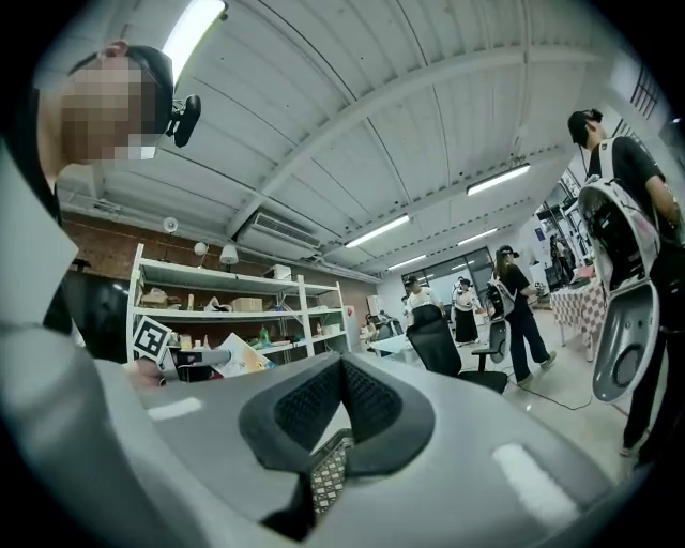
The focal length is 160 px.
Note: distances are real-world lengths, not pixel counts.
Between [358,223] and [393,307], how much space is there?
11.127 ft

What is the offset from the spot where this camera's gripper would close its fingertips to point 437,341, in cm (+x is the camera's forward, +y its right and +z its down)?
(111.4, 82.1, 51.1)

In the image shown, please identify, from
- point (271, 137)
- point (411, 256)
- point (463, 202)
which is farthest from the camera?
point (411, 256)

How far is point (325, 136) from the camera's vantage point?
45.49 inches

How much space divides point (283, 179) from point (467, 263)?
18.550 feet

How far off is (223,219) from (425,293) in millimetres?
3185

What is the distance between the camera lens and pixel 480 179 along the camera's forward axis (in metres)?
1.95

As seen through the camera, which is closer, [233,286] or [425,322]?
[425,322]

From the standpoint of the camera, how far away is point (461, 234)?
3627mm

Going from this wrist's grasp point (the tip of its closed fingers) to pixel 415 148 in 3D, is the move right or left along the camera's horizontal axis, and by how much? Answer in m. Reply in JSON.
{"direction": "right", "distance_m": 0.890}

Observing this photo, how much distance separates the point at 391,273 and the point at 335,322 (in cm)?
310.8

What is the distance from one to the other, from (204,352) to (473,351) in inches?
68.09

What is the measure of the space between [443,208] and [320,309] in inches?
122.16

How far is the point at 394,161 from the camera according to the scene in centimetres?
173.0

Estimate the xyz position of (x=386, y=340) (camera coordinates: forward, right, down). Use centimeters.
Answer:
(224.4, 65.5, 95.1)

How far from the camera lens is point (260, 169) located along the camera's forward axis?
151.5 cm

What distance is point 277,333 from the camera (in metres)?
2.46

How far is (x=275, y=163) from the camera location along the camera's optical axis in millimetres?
1494

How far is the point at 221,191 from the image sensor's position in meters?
1.60

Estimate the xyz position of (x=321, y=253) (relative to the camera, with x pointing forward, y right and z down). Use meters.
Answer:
(3.510, -0.452, -0.506)

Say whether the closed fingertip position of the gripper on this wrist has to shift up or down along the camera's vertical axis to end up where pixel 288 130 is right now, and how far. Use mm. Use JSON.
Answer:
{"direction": "up", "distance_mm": 1431}

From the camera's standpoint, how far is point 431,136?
1387 mm

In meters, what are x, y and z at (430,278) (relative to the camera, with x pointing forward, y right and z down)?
(5.181, 3.048, 0.090)

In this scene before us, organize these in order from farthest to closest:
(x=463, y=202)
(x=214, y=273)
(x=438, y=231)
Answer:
(x=438, y=231) > (x=463, y=202) > (x=214, y=273)

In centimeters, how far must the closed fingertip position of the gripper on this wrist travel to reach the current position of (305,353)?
303.3

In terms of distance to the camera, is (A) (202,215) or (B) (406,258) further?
(B) (406,258)

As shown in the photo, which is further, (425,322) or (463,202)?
(463,202)
